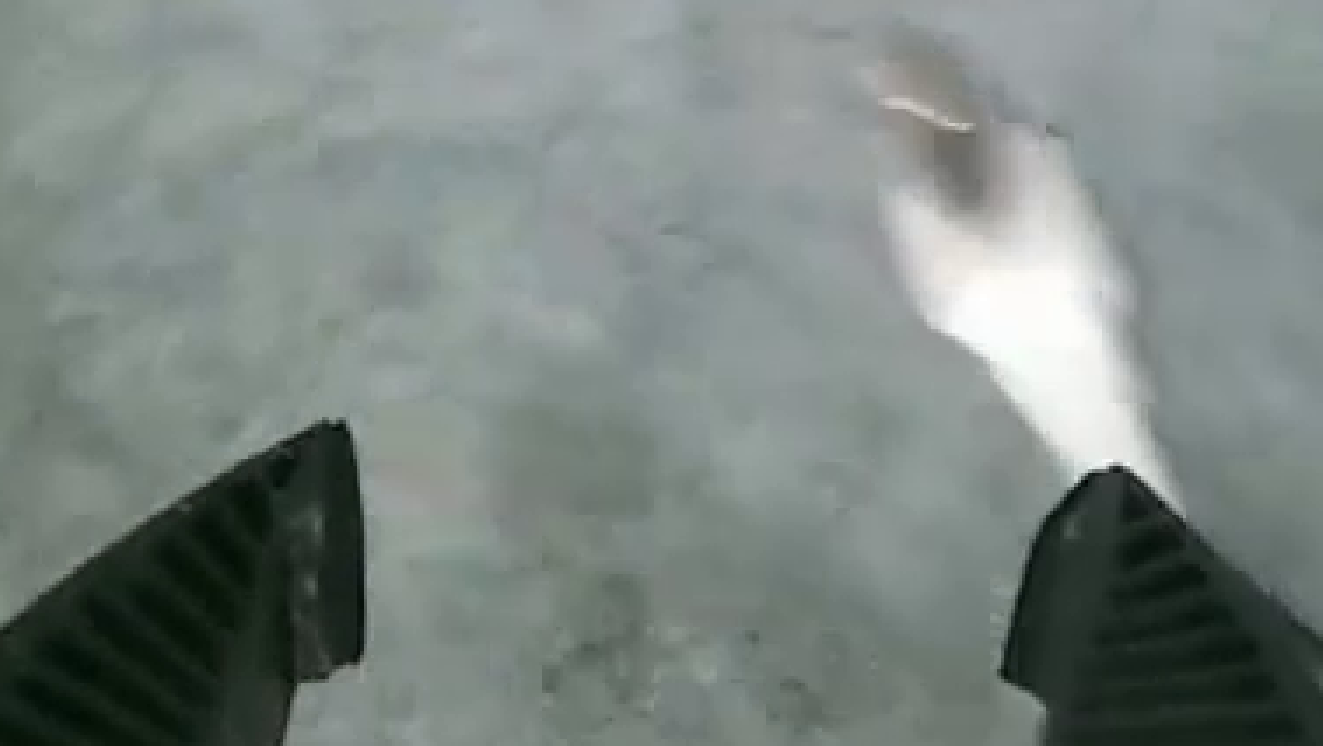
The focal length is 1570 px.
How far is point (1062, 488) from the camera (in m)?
0.163
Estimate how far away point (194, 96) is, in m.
0.151
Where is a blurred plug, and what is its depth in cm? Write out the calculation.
Location: (1016, 278)
Edge pixels: (924, 325), (1110, 235)
Size in pixels = √((1110 - 924)² + (325 - 235)²) = 207 px
Physical size ≈ 1.9 cm
Distance from the camera = focal length · physical size / size in pixels = 1570 · 1.9 / 207 = 14.4 cm
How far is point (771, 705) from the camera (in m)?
0.180
